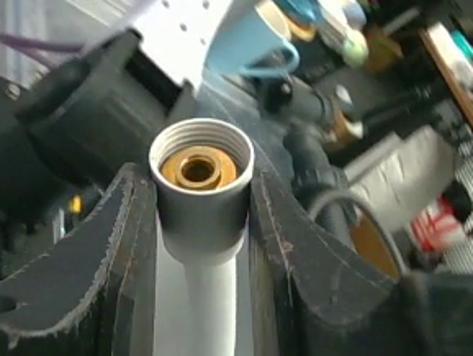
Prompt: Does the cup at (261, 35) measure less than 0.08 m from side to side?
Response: nope

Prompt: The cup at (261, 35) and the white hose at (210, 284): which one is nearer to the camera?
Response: Closer: the white hose

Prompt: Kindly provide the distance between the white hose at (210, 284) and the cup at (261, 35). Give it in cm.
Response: About 65.3 cm, straight-line.

